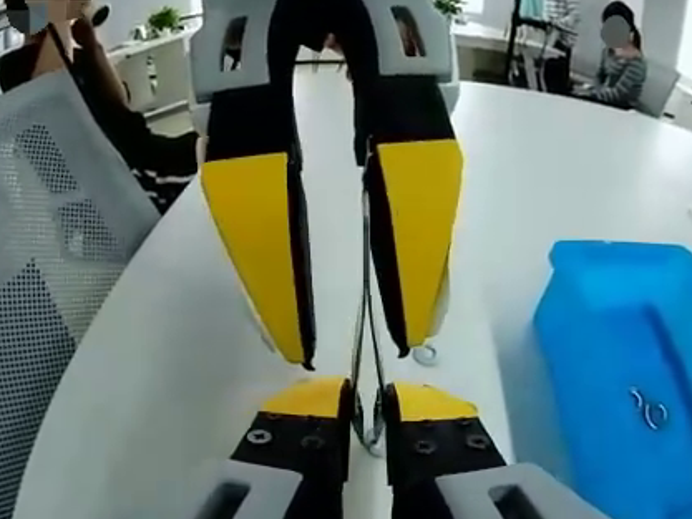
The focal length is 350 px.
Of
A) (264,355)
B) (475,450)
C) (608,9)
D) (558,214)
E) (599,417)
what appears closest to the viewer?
(475,450)

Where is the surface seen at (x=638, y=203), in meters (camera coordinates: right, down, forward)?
(0.318, -0.053, 0.282)

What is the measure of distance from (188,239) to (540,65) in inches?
92.75

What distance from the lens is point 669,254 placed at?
152 millimetres

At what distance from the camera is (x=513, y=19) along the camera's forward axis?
4.361ft

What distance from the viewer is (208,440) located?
0.457 feet

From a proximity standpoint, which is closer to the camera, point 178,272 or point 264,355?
point 264,355

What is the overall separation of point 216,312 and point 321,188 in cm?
15.1

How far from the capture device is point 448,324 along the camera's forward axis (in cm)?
19.0

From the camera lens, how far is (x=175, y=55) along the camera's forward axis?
2.613 metres

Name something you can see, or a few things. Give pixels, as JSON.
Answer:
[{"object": "tweezers", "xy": [367, 299]}, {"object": "small ring", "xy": [423, 352]}]

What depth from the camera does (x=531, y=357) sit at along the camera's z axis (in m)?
0.168

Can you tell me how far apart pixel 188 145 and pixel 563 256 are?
782 millimetres

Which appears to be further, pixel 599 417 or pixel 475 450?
pixel 599 417

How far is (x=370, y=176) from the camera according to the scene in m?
0.082

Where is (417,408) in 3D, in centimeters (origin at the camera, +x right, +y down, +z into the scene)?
(1.9, 4.3, 9.2)

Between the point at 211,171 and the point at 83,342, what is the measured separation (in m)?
0.183

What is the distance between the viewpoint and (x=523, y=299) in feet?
0.654
